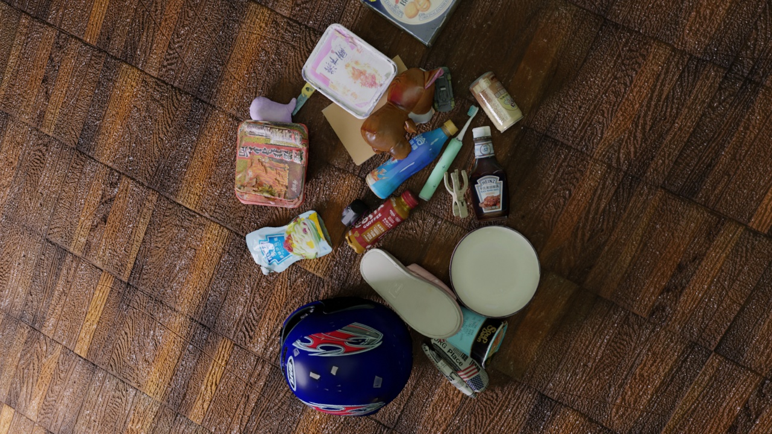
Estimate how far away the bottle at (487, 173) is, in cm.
115.1
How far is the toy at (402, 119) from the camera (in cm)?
112.3
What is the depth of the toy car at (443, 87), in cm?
115.0
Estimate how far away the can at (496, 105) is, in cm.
112.1
